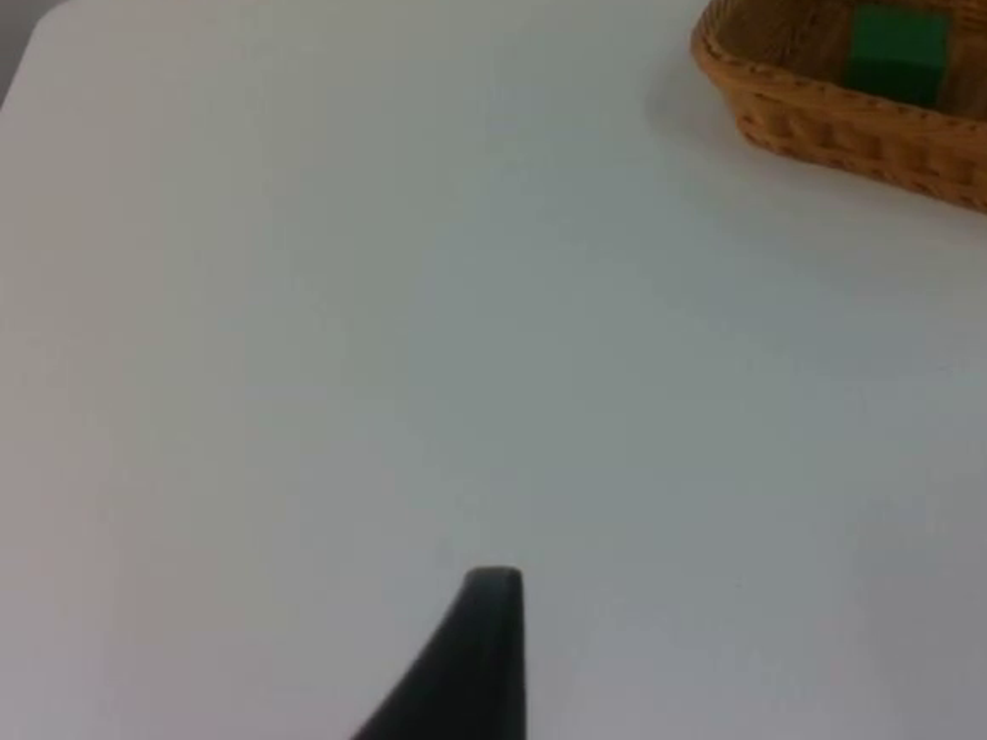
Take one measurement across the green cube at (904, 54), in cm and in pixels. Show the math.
Actual size ≈ 4.7 cm
Endpoints: (852, 45), (944, 62)
Size in the image = sqrt((944 - 852)^2 + (62 - 45)^2) = 94 px
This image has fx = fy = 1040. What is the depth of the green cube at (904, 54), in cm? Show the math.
Depth = focal length * actual size / size in the image = 1040 * 4.7 / 94 = 52.0 cm
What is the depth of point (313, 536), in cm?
44.9
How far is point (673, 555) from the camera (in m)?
0.44
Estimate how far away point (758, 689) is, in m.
0.40
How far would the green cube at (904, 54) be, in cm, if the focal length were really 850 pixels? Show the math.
Depth = focal length * actual size / size in the image = 850 * 4.7 / 94 = 42.5 cm
